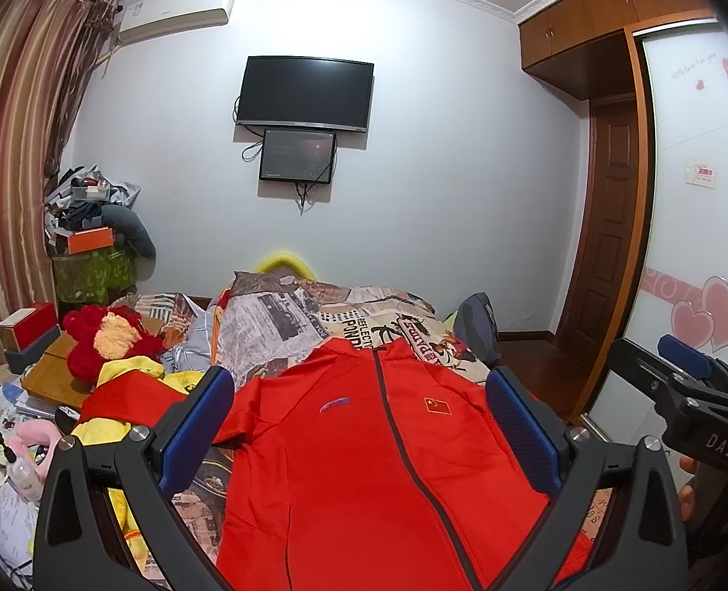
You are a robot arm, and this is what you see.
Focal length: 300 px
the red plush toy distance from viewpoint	53.1 centimeters
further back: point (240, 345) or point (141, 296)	Point (141, 296)
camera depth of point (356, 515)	29.2 centimeters
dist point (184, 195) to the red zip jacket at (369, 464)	173.2 centimeters
